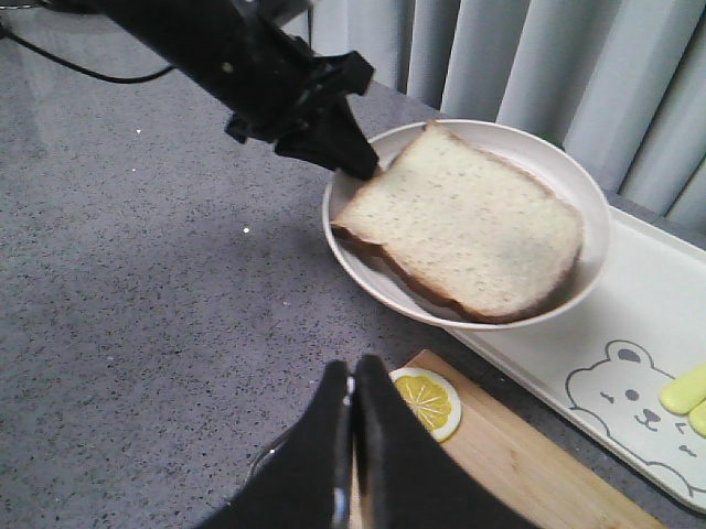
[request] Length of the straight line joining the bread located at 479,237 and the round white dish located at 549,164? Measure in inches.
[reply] 3.9 in
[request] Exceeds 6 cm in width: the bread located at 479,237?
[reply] yep
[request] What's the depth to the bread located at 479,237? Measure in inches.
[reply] 14.2 in
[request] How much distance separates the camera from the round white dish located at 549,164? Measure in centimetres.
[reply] 41.1 cm
